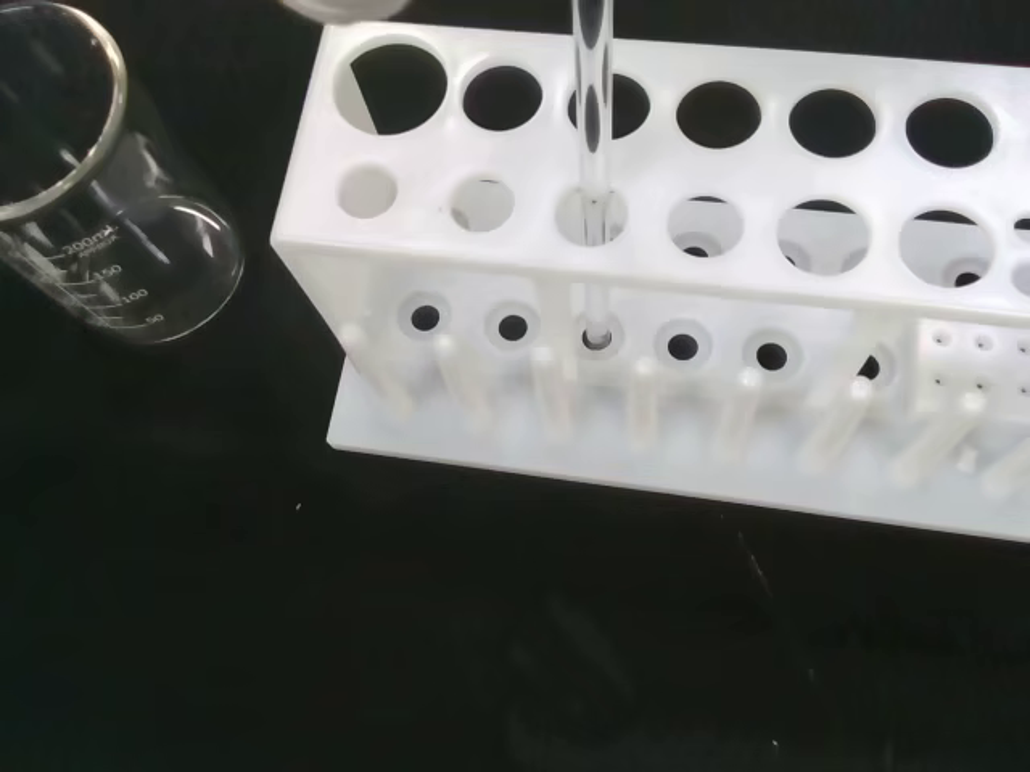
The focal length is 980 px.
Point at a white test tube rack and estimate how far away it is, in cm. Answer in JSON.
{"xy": [646, 209], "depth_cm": 24.5}
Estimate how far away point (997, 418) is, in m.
0.296
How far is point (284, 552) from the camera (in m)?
0.313
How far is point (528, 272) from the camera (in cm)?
24.4
